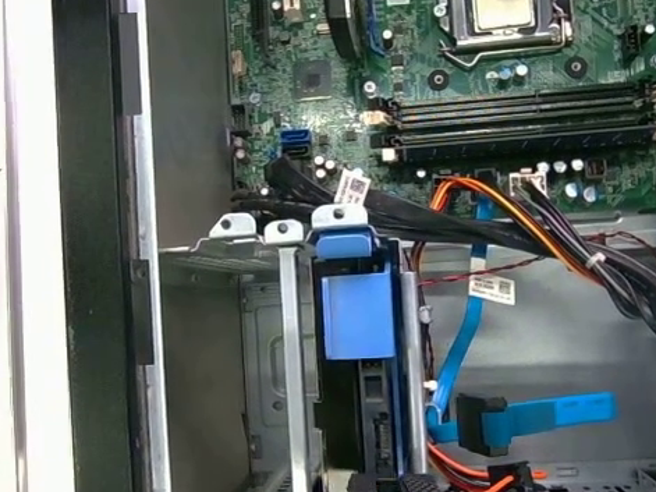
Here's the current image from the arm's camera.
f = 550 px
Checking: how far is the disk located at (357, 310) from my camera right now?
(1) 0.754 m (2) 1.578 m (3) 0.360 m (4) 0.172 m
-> 4
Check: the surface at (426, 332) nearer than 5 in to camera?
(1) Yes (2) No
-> 2
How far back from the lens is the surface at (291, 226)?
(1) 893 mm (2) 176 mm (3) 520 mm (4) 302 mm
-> 2
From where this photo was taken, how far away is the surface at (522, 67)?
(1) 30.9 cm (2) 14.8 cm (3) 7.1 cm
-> 1
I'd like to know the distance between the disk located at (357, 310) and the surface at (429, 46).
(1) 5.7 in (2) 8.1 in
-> 2
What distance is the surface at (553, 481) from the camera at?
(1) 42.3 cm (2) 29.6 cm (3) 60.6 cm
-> 2
